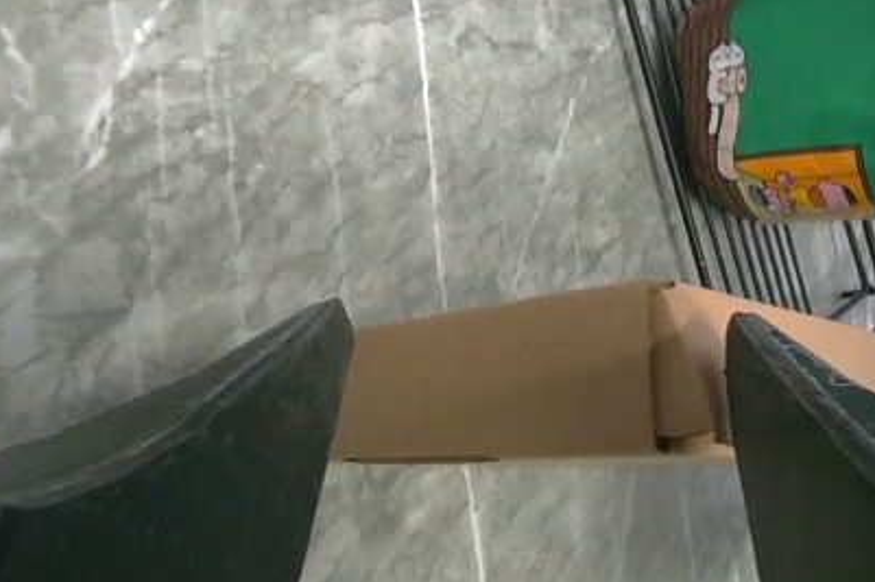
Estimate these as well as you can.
Query: Does a leftward translation of the gripper move it toward the box at x=605, y=373?
a. Yes
b. No
Result: b. No
Query: The green packet at x=814, y=83 is where the box at x=605, y=373 has to end up. Which way does it move, left or right?
a. right
b. left
Result: a. right
Query: Is the green packet at x=814, y=83 closer to the camera or farther from it than the box at x=605, y=373?
a. farther
b. closer
Result: a. farther
